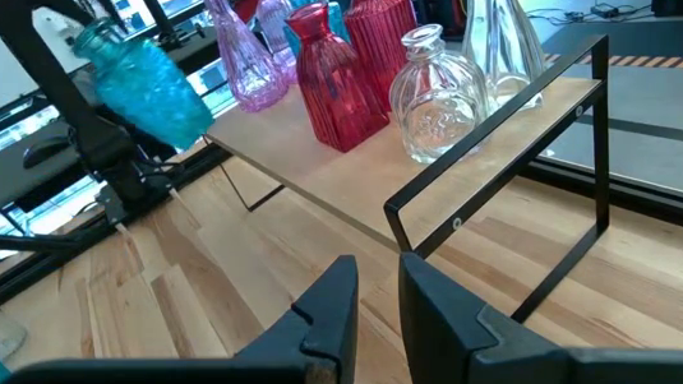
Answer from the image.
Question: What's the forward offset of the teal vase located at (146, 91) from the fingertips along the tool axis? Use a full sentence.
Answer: Measured along the approach axis, the fingertips are short of the teal vase located at (146, 91) by 27.8 cm.

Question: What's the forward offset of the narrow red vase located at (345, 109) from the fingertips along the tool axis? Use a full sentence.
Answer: Measured along the approach axis, the fingertips are short of the narrow red vase located at (345, 109) by 24.6 cm.

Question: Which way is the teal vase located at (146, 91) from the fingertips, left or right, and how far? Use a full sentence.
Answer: The left/right displacement of the teal vase located at (146, 91) relative to the tool tip is 18.0 cm to the left.

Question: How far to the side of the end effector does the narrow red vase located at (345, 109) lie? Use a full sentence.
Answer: The left/right gap between the gripper fingers and the narrow red vase located at (345, 109) measures 0.4 cm to the left.

